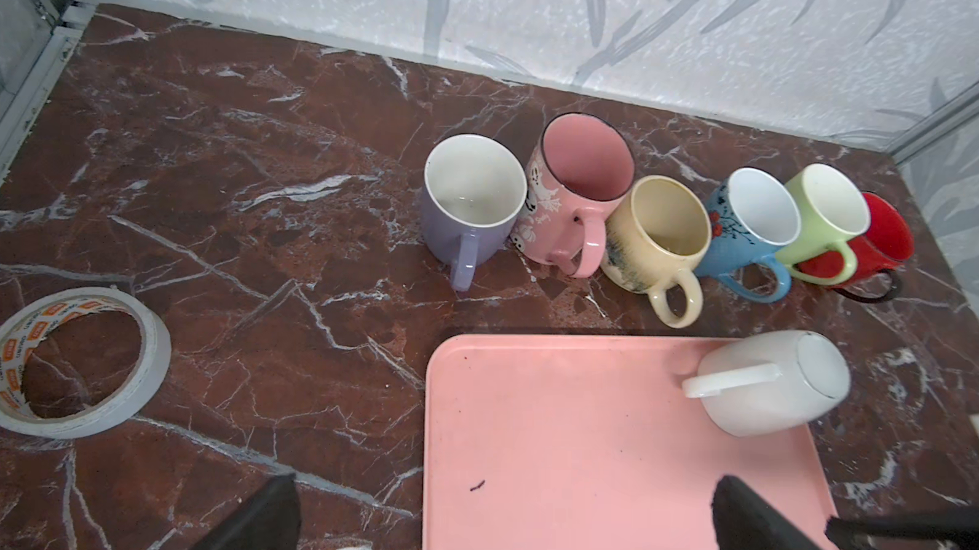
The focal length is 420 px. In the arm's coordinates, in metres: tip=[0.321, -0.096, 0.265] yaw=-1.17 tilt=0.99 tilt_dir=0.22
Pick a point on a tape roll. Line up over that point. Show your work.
Tape roll: pixel (71, 361)
Where the gripper would land: (417, 508)
Gap right in the image ≈ -0.249 m
Gap up in the image ≈ 0.086 m
Image right, in the arm's axes = (cos(yaw), sin(yaw)) = (cos(-1.17), sin(-1.17)) = (0.390, -0.921)
Image up, in the arm's axes = (-sin(yaw), cos(yaw)) = (0.921, 0.390)
Move = gap right · image right + gap up · image up = -0.249 · (0.390, -0.921) + 0.086 · (0.921, 0.390) = (-0.018, 0.263) m
New position = tip + move = (0.321, -0.096) + (-0.018, 0.263) = (0.303, 0.167) m
Distance to move = √((-0.018)² + 0.263²) = 0.264 m
Lined up to begin with (within 0.02 m)? 0.264 ≥ 0.02, so no
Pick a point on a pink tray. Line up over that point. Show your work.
Pink tray: pixel (560, 506)
Where the gripper would land: (417, 508)
Gap right in the image ≈ 0.113 m
Gap up in the image ≈ 0.001 m
Image right, in the arm's axes = (cos(yaw), sin(yaw)) = (cos(-1.17), sin(-1.17)) = (0.390, -0.921)
Image up, in the arm's axes = (-sin(yaw), cos(yaw)) = (0.921, 0.390)
Move = gap right · image right + gap up · image up = 0.113 · (0.390, -0.921) + 0.001 · (0.921, 0.390) = (0.045, -0.104) m
New position = tip + move = (0.321, -0.096) + (0.045, -0.104) = (0.366, -0.200) m
Distance to move = √(0.045² + (-0.104)²) = 0.113 m
Lined up to begin with (within 0.02 m)? 0.113 ≥ 0.02, so no
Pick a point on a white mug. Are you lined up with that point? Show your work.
White mug: pixel (766, 380)
Where the gripper would land: (417, 508)
Gap right in the image ≈ 0.268 m
Gap up in the image ≈ 0.084 m
Image right, in the arm's axes = (cos(yaw), sin(yaw)) = (cos(-1.17), sin(-1.17)) = (0.390, -0.921)
Image up, in the arm's axes = (-sin(yaw), cos(yaw)) = (0.921, 0.390)
Move = gap right · image right + gap up · image up = 0.268 · (0.390, -0.921) + 0.084 · (0.921, 0.390) = (0.182, -0.214) m
New position = tip + move = (0.321, -0.096) + (0.182, -0.214) = (0.503, -0.310) m
Distance to move = √(0.182² + (-0.214)²) = 0.281 m
Lined up (within 0.02 m)? 0.281 ≥ 0.02, so no
